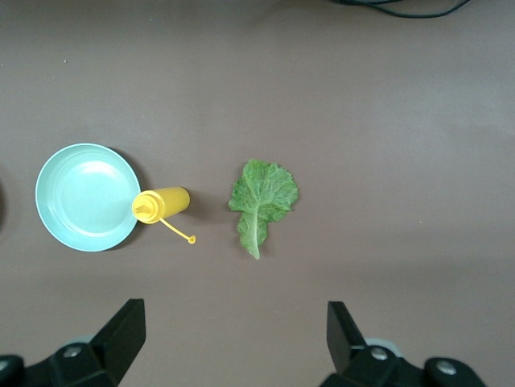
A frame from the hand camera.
If you packed items into a bag while scanning the picture left to right, would the yellow squeeze bottle @ [156, 205] go in after the leaf?

No.

Someone behind the camera has a finger on the leaf. Should I tell them to slide it right or left to reach the yellow squeeze bottle @ [156, 205]?

Left.

